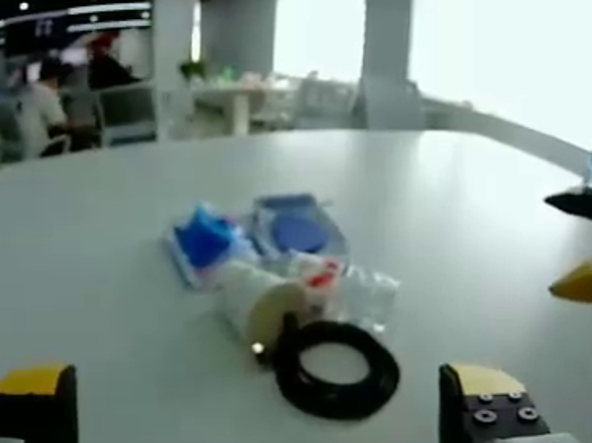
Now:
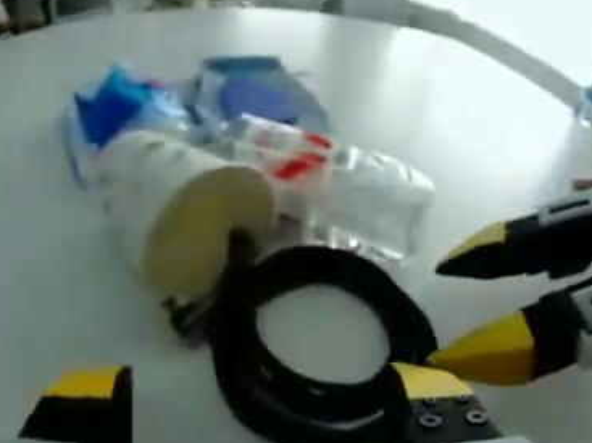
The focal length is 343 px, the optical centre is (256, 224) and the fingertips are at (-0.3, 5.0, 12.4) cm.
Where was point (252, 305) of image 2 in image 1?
[297, 349]
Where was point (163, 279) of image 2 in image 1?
[255, 337]
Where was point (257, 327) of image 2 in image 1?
[300, 361]
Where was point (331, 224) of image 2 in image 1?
[339, 310]
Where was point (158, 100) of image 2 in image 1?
[236, 236]
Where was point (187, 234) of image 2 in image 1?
[265, 316]
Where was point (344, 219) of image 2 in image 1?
[346, 307]
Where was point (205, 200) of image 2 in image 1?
[273, 299]
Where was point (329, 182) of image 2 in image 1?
[337, 287]
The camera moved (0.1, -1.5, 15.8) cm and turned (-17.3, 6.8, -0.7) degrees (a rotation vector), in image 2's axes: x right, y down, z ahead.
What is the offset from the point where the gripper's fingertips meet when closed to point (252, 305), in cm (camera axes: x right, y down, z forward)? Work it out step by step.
In image 1: (297, 349)
Lens distortion: too large to triangulate
Depth ~ 15.8 cm
Right of the camera = (x - centre x) * depth / focal length = (252 - 256) * 15.8 / 343 = -0.2 cm
Down from the camera = (y - centre y) * depth / focal length = (305 - 224) * 15.8 / 343 = 3.7 cm
From the fingertips = (right, down, depth) - fingertips = (-0.2, 3.7, 15.8) - (-0.3, 5.0, 12.4) = (0.1, -1.3, 3.4) cm
Would closing now pinch that exact spot? no
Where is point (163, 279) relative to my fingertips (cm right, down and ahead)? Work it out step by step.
In image 1: (255, 337)
Lens distortion: too large to triangulate
Depth ~ 13.5 cm
Right of the camera ~ -3.8 cm
Down from the camera ~ 2.3 cm
From the fingertips = (right, down, depth) - fingertips = (-3.8, 2.3, 13.5) - (-0.3, 5.0, 12.4) = (-3.5, -2.7, 1.1) cm
Would closing now pinch that exact spot? no
